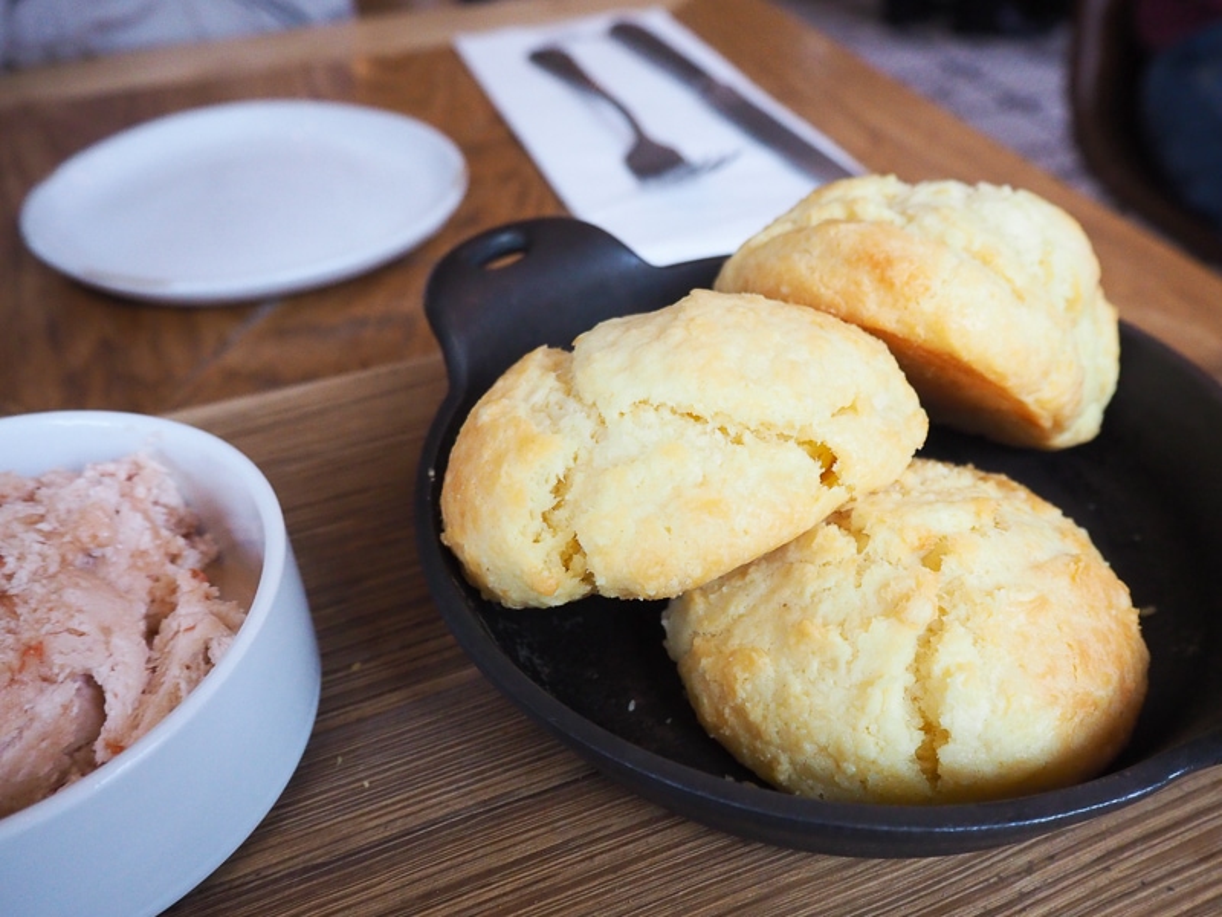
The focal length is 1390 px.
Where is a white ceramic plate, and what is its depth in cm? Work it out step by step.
Location: (245, 200)
Edge pixels: (22, 228), (465, 173)
Span in the image = sqrt((465 - 22)**2 + (228 - 173)**2) = 446 px
Physical span ~ 15.5 cm
Distance = focal length * physical span / span in the image = 1390 * 15.5 / 446 = 48.3 cm
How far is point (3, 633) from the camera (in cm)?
28.4
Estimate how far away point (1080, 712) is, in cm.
28.3
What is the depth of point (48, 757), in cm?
27.6
